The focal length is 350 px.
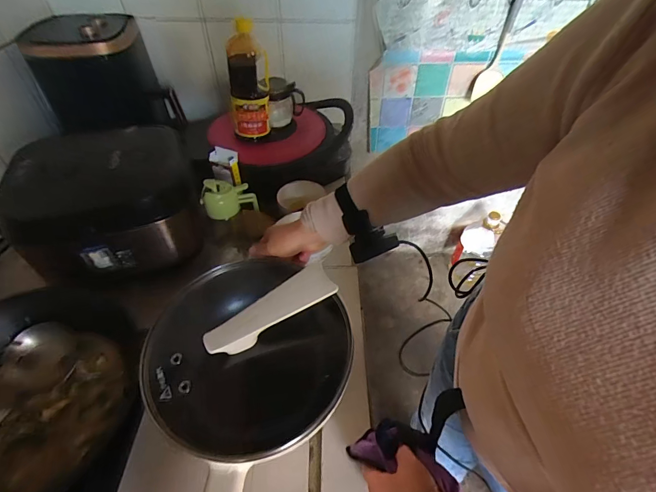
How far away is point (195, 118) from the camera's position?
3.553 ft

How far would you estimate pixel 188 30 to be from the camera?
92.9 centimetres

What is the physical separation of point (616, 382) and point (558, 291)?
1.89 inches

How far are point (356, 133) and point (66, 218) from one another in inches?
34.20

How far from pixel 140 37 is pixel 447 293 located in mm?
1357

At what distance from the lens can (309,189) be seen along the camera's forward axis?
2.786 ft

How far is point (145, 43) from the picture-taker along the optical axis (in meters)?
0.898

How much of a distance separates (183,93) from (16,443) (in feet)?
2.815

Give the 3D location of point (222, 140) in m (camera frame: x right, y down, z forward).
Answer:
(-0.243, -0.243, 0.811)

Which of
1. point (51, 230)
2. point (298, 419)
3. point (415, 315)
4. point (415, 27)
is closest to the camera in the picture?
point (298, 419)

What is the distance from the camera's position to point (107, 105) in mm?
883

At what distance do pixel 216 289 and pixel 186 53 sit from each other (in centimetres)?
80.8

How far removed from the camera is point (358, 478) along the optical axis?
492 millimetres

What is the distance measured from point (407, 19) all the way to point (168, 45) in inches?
24.84

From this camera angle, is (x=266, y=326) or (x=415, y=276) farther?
(x=415, y=276)

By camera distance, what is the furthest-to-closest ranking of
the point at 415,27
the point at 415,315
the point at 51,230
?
the point at 415,315, the point at 415,27, the point at 51,230

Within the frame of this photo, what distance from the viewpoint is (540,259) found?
200 millimetres

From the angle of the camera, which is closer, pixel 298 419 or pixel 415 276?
pixel 298 419

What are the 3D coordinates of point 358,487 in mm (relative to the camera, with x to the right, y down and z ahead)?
(42, 334, 485)

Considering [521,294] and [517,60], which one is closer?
[521,294]

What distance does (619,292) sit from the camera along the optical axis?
168 mm

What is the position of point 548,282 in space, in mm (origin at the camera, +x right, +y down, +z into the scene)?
(121, 20, 193)

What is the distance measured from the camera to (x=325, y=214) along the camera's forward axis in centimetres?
48.2
